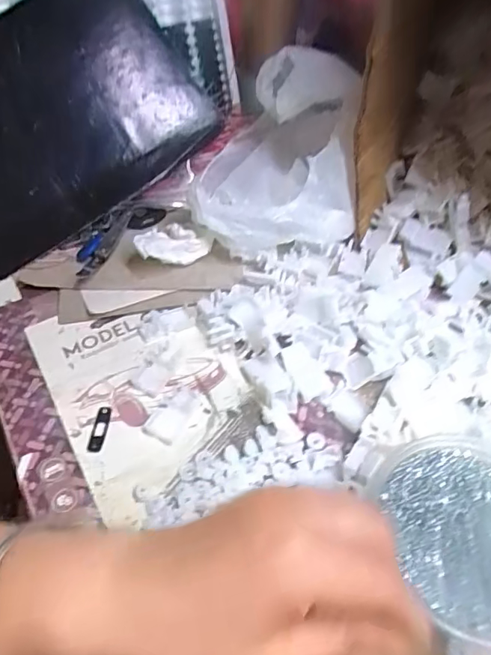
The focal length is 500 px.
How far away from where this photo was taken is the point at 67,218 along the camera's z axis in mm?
511

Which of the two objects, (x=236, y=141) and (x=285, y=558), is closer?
(x=285, y=558)

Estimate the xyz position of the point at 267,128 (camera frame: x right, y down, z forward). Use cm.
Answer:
(2.2, -20.2, 51.1)

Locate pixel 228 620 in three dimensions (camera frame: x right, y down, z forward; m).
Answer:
(-0.006, 0.103, 0.177)

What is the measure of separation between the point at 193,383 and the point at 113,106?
0.31 m

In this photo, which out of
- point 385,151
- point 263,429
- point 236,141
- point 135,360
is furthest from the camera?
point 236,141

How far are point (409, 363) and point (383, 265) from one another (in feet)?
0.36

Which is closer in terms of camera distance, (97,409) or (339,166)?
(97,409)

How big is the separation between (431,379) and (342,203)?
172 millimetres

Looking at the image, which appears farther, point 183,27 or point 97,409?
point 183,27

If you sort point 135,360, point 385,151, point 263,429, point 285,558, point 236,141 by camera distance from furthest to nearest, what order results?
point 236,141 → point 385,151 → point 135,360 → point 263,429 → point 285,558

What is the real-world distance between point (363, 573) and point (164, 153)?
0.44 m

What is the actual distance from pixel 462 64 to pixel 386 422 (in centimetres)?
37.4

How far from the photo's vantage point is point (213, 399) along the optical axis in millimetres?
380

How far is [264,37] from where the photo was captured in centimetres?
64.8

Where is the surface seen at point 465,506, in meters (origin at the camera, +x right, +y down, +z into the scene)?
(0.123, 0.100, 0.282)

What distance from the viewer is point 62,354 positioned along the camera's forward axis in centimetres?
40.8

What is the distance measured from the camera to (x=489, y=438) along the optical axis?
0.32 m

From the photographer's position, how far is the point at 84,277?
450 mm

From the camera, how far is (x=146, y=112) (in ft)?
1.65

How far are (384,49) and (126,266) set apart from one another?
280 millimetres

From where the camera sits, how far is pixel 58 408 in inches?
14.71

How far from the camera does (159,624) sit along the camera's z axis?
0.594 ft
